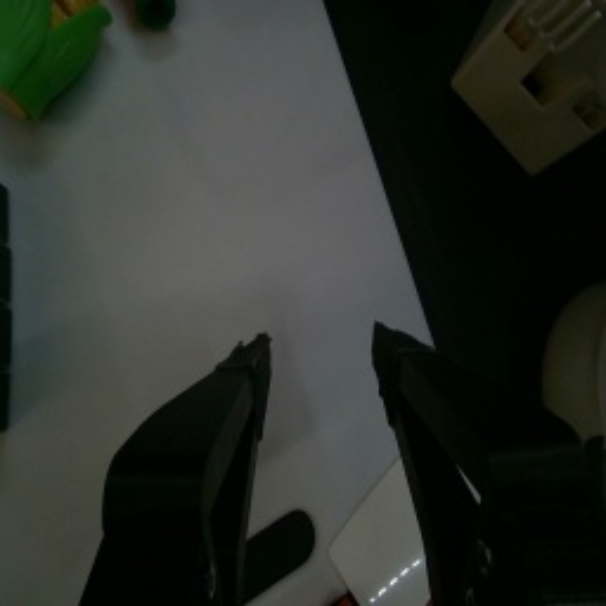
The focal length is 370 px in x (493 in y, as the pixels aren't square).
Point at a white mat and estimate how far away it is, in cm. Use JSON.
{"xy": [214, 214], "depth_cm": 20.0}
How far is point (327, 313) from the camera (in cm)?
20.5
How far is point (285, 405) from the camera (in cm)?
19.3
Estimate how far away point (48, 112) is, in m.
0.190
